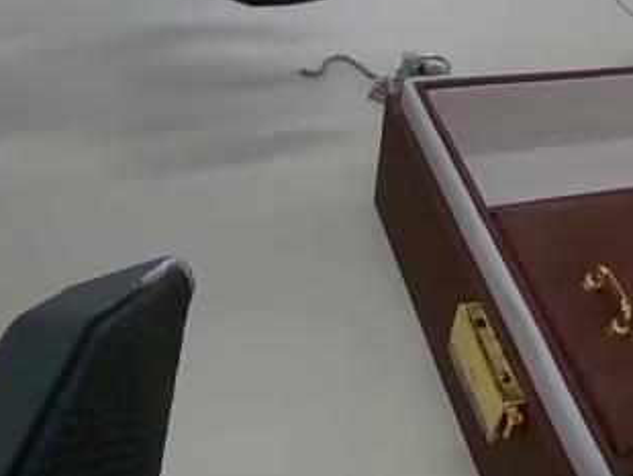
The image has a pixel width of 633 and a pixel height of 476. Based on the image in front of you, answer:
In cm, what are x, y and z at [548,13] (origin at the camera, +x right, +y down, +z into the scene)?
(12.6, -12.3, 42.4)

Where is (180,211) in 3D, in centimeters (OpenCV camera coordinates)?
(-4.9, -1.0, 29.8)

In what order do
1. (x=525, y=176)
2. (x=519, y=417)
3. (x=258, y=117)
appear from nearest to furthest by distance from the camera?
(x=519, y=417), (x=525, y=176), (x=258, y=117)

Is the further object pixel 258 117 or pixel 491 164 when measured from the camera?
pixel 258 117

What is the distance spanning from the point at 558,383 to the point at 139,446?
122mm

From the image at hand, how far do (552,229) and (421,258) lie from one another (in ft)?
0.165

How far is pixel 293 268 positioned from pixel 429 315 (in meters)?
0.052

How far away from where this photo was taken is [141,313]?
0.086 metres

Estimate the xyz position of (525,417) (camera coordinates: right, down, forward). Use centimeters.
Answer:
(5.0, 4.3, 18.8)

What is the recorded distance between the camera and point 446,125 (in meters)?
0.274

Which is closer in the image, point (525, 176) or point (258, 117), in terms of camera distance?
point (525, 176)

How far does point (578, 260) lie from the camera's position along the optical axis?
0.207 m

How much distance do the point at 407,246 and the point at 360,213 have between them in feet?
0.118

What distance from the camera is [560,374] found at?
182 millimetres

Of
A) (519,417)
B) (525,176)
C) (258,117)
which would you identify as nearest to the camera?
(519,417)

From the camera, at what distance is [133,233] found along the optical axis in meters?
0.290

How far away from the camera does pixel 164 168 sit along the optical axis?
316 millimetres

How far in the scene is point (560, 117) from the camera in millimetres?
283

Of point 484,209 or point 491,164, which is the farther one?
point 491,164

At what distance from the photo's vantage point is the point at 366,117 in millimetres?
340

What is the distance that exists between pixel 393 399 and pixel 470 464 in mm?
30

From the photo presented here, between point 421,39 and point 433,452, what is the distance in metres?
0.230

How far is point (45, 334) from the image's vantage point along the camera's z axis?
0.075 metres
